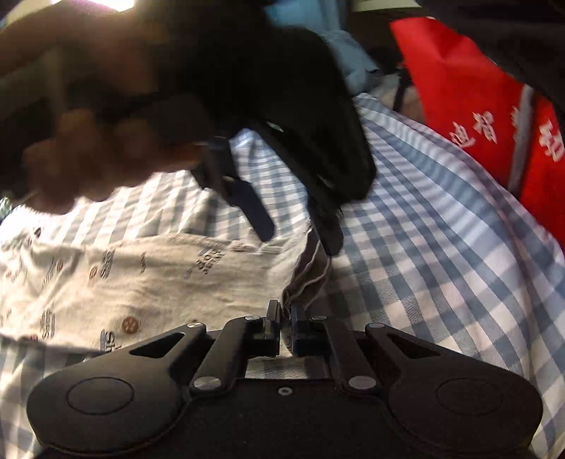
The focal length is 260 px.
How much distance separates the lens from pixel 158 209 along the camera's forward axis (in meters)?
0.351

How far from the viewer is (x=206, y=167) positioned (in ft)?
0.538

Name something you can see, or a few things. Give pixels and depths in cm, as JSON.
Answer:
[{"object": "grey pants", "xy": [148, 282], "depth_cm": 23.3}]

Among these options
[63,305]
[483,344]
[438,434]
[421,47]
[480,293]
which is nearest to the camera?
[438,434]

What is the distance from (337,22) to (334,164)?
113.0 cm

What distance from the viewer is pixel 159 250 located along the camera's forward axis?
10.10 inches

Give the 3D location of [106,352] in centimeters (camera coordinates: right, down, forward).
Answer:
(-15.7, 9.5, 17.7)

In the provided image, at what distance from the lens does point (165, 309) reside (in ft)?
0.727

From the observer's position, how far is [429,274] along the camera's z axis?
0.739 ft

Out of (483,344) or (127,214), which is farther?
(127,214)

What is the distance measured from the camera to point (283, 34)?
7.7 cm

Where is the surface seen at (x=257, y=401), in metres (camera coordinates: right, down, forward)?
(-0.006, 0.035, 0.051)

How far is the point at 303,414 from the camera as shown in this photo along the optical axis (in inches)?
1.85

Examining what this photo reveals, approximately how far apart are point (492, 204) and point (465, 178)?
53 millimetres

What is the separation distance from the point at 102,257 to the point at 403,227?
0.355 meters

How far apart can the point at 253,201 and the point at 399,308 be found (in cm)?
14.8

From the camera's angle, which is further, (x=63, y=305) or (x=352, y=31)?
(x=352, y=31)

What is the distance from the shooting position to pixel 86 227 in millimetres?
355
